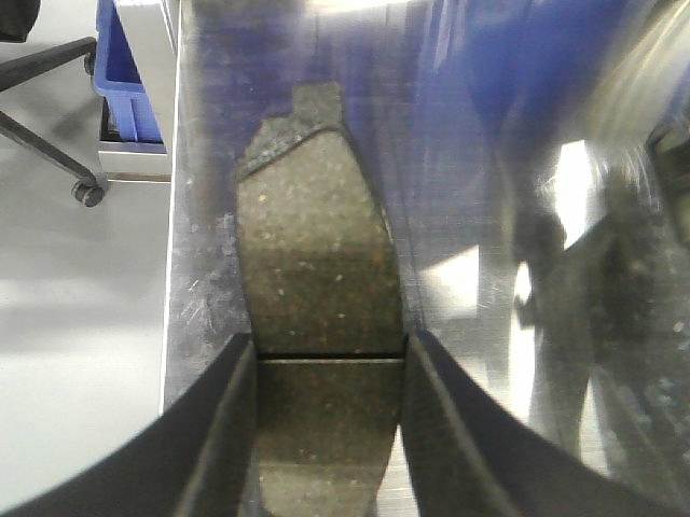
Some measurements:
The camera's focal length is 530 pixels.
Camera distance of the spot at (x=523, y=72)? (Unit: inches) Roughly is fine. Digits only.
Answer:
19
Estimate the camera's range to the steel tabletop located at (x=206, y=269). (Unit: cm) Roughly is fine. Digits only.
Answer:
39
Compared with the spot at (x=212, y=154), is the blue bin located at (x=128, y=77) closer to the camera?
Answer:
No.
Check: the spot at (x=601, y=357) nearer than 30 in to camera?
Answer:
Yes.
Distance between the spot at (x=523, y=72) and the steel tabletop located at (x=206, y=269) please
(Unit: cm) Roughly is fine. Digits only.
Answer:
34
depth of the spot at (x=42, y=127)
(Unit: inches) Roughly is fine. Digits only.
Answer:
53
